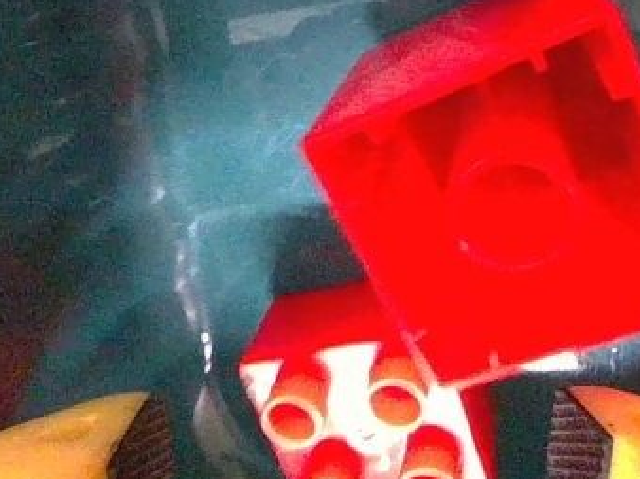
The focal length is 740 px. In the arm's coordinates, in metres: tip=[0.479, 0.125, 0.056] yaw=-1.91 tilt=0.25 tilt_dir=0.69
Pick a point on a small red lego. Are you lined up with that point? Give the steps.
Small red lego: at (366, 438)
Spot straight below the gripper: (380, 362)
Gap right in the image ≈ -0.002 m
Gap up in the image ≈ -0.015 m
Image right, in the arm's axes = (cos(yaw), sin(yaw)) = (cos(-1.91), sin(-1.91)) = (-0.333, -0.943)
Image up, in the arm's axes = (-sin(yaw), cos(yaw)) = (0.943, -0.333)
Move = gap right × image right + gap up × image up = -0.002 × (-0.333, -0.943) + (-0.015) × (0.943, -0.333) = (-0.013, 0.007) m
New position = tip + move = (0.479, 0.125) + (-0.013, 0.007) = (0.466, 0.132) m
Length of the move = √((-0.013)² + 0.007²) = 0.015 m
Lined up (within 0.02 m)? 0.015 < 0.02, so yes
